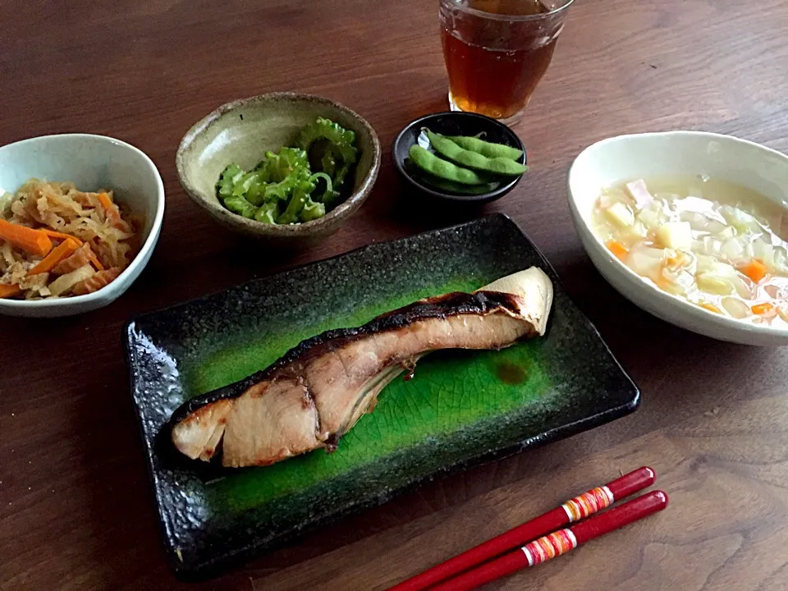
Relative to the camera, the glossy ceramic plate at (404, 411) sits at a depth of 45.3 centimetres.
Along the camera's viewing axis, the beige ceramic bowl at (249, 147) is 53.0 centimetres out.
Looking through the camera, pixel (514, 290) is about 47.7 centimetres away.
